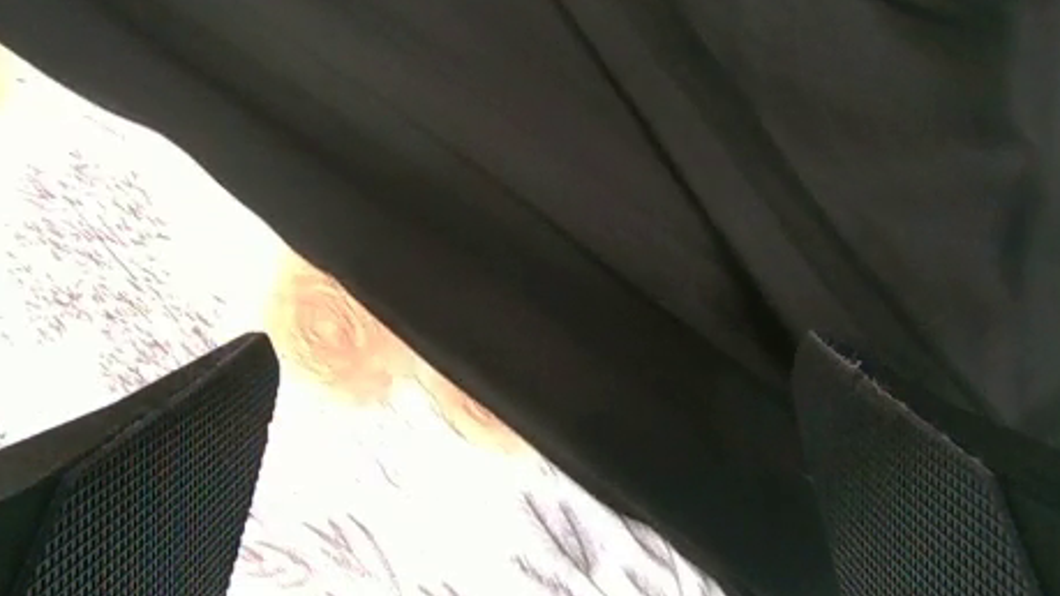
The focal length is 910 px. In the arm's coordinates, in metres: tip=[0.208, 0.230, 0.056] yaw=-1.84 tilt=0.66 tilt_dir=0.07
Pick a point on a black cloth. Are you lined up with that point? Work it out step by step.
Black cloth: pixel (657, 28)
Spot straight below the gripper: (587, 277)
Gap right in the image ~ 0.013 m
Gap up in the image ~ 0.051 m
Image right, in the arm's axes = (cos(yaw), sin(yaw)) = (cos(-1.84), sin(-1.84)) = (-0.266, -0.964)
Image up, in the arm's axes = (-sin(yaw), cos(yaw)) = (0.964, -0.266)
Move = gap right * image right + gap up * image up = 0.013 * (-0.266, -0.964) + 0.051 * (0.964, -0.266) = (0.046, -0.026) m
New position = tip + move = (0.208, 0.230) + (0.046, -0.026) = (0.254, 0.204) m
Distance to move = sqrt(0.046**2 + (-0.026)**2) = 0.053 m
Lined up (within 0.02 m)? 0.053 >= 0.02, so no
